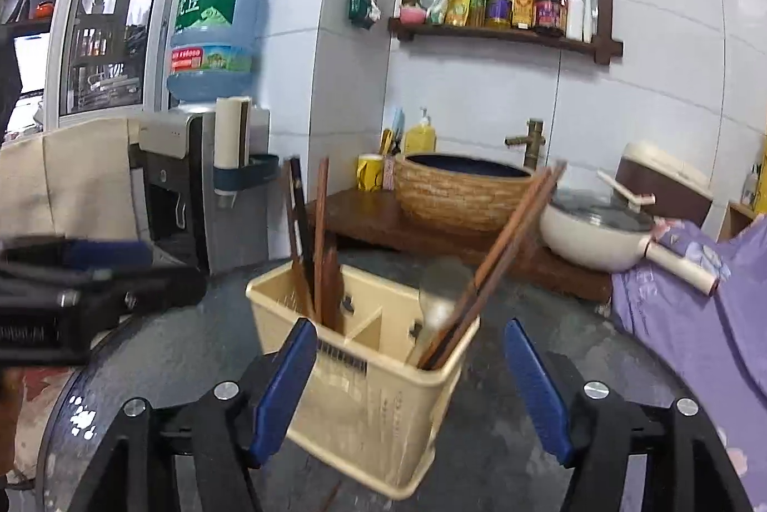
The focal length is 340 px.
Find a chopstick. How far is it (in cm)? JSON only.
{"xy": [318, 242], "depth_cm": 25.6}
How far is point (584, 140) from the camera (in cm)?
95.6
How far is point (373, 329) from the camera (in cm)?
24.1
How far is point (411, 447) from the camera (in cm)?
18.6
